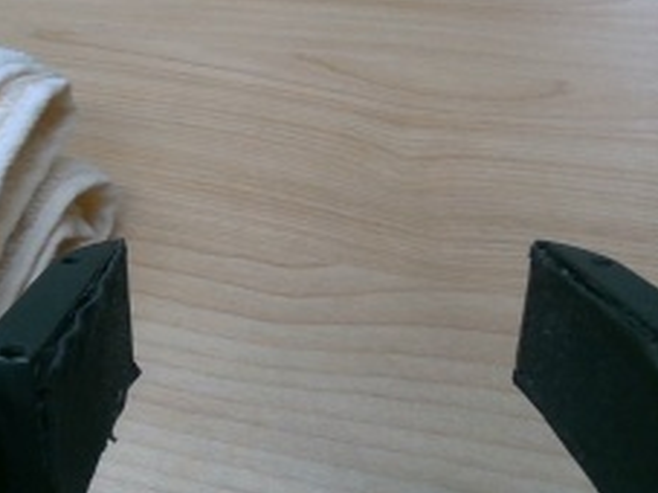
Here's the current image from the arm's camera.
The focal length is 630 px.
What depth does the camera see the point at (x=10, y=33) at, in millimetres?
258 mm
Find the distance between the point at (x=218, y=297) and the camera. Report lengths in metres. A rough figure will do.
0.17 m
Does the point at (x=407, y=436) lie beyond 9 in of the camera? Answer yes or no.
no
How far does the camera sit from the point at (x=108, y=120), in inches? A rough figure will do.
9 in
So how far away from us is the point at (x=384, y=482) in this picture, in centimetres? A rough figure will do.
14 cm
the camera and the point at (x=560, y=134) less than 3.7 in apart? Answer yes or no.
no
